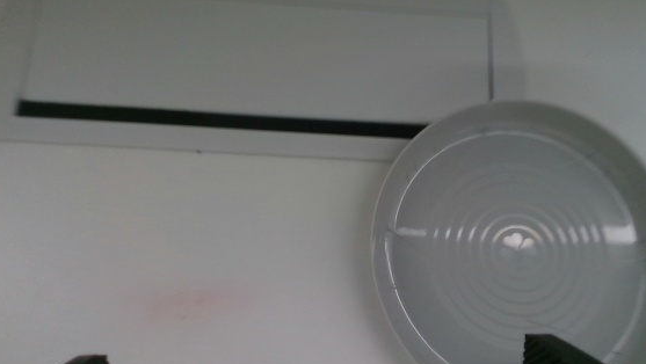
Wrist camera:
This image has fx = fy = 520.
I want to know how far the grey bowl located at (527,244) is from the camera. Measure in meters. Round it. 0.33
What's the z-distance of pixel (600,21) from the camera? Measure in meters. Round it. 0.37
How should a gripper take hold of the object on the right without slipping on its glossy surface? Grasp it gently by the rim
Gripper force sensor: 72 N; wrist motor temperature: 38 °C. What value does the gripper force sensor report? The gripper force sensor reports 72 N.
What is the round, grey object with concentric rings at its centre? It appears to be a shallow dish, such as a plate or a bowl.
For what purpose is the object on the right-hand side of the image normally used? Holding or serving food
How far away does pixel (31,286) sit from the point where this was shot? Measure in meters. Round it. 0.33
